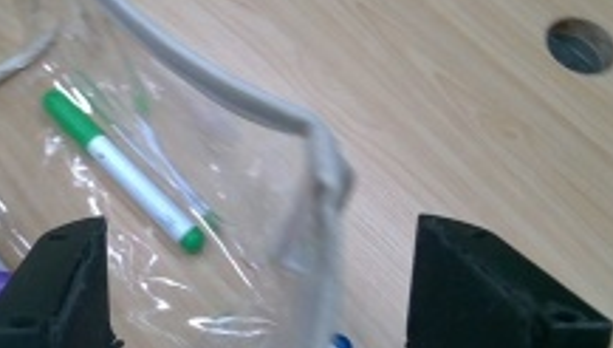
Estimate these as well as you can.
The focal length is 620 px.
Along the viewing direction, how far away is the point at (286, 128)? In inches, please. Answer in a sentence. From the lens, the point at (286, 128) is about 5.7 in away.
What is the depth value of the point at (430, 284)? In inches, please. Answer in a sentence. From the viewpoint of this photo, the point at (430, 284) is 4.0 in away.
The point at (60, 66) or the point at (351, 9), farther from camera? Answer in a sentence. Ranking the point at (60, 66) and the point at (351, 9) by depth, the farther comes out as the point at (351, 9).
The point at (32, 224) from the point at (60, 66), distance? In inches, please. Answer in a sentence. In the real scene, the point at (32, 224) and the point at (60, 66) are separated by 4.3 in, point to point.
